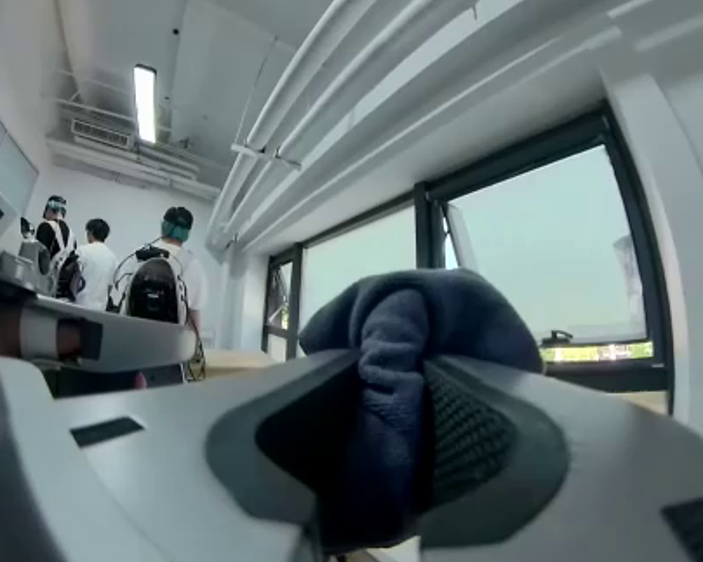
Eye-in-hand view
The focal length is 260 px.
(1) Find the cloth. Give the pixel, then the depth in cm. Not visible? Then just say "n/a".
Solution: (x=402, y=350), 9.9 centimetres
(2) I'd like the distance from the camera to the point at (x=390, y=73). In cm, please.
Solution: 85.6 centimetres.
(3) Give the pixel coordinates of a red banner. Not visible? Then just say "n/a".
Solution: n/a
